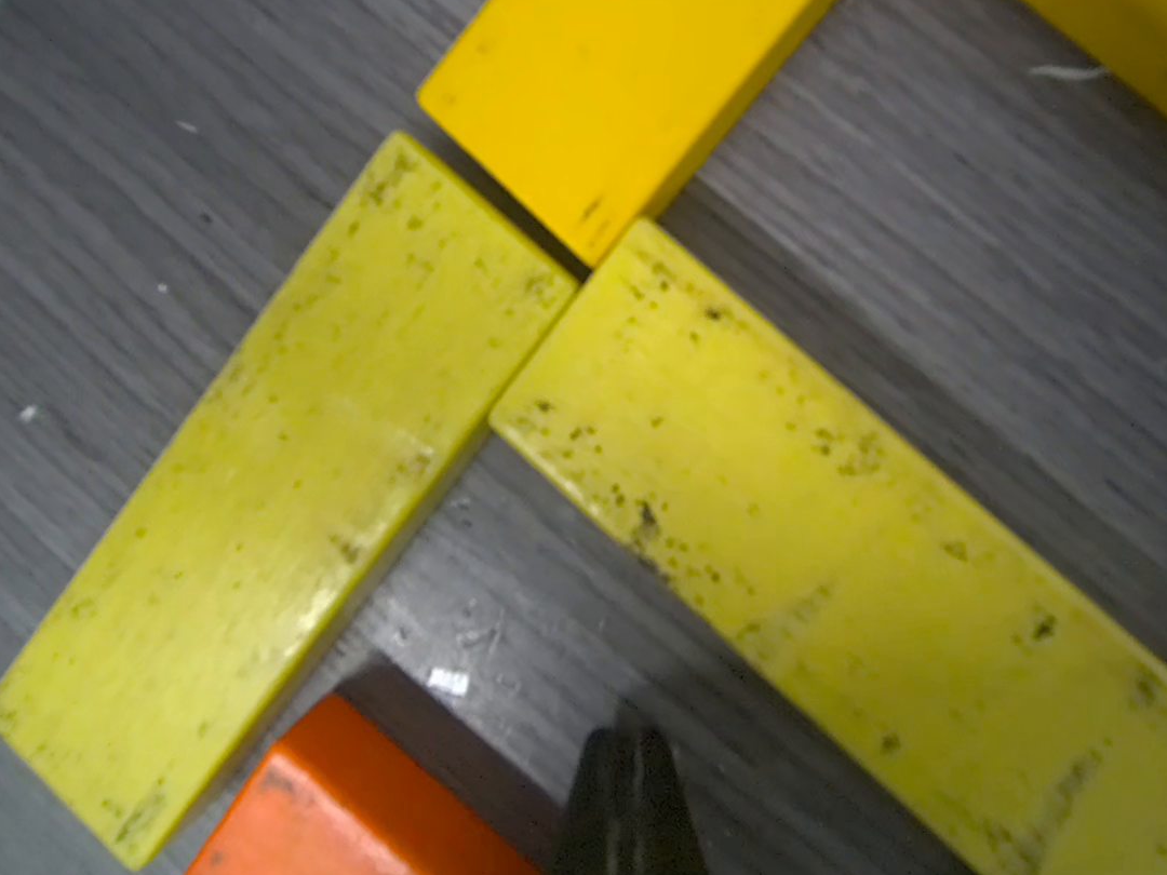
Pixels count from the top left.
Query: What gripper opening do I need for the yellow block @ (330, 431), in centimetres? Tell me briefly.
Result: Best guess: 3.0 centimeters.
Query: Find the distance between the yellow block @ (330, 431) and the camera. (in centimetres) Tell me briefly.
Result: Roughly 8.8 centimeters from the viewpoint.
Query: Let me know the depth of the bright yellow plank @ (906, 620). (in centimetres) Tell me briefly.
Result: Somewhere near 7.9 centimeters.
